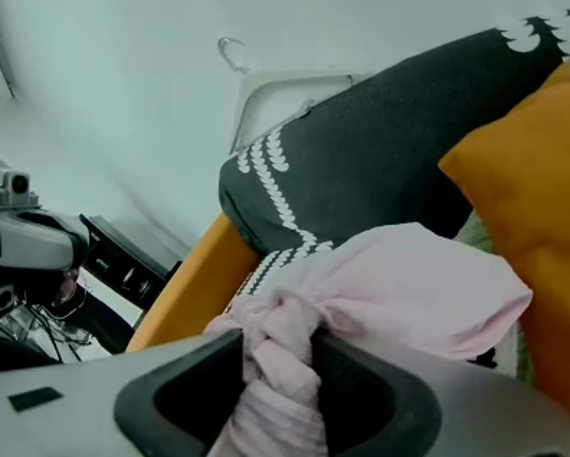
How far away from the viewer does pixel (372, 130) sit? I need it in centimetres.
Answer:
Roughly 31.7 cm.
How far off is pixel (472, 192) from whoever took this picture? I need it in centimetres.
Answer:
The depth is 17.6 cm.
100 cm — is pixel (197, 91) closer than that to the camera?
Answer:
Yes
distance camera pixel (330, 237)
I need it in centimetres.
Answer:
That's 52.3 cm.
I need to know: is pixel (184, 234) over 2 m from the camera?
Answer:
No
